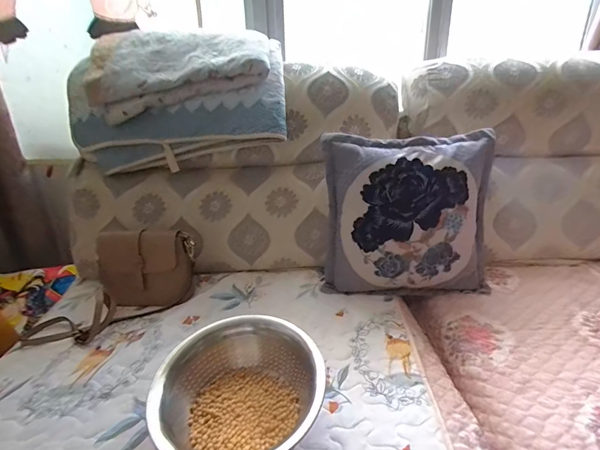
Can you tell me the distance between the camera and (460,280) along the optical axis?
2.707 ft

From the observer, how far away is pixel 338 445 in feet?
1.688

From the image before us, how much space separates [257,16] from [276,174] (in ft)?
2.195

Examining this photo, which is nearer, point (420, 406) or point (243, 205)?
point (420, 406)

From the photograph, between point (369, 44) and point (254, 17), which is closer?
point (254, 17)

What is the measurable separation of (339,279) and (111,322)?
1.760 feet

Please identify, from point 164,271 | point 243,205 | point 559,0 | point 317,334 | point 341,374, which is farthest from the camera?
point 559,0

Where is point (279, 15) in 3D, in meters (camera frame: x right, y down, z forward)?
(-0.071, -0.740, 1.224)

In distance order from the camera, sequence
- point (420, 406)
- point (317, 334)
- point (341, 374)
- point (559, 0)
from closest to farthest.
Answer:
point (420, 406), point (341, 374), point (317, 334), point (559, 0)

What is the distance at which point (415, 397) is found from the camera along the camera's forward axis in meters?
0.577

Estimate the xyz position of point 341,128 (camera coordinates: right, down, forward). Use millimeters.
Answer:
(112, -260, 935)

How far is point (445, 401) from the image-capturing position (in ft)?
1.903

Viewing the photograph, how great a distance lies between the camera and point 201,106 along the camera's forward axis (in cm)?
93.1

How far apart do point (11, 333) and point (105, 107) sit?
0.665 metres

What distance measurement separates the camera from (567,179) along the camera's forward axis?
2.923ft

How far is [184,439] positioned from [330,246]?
49.6 cm

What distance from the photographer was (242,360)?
63.8 centimetres

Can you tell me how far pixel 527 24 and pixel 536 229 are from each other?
81.2cm

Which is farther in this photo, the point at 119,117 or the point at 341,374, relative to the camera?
the point at 119,117

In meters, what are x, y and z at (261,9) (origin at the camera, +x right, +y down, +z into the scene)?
(-0.136, -0.762, 1.228)

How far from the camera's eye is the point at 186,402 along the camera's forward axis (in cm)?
57.5

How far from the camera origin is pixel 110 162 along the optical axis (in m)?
0.942
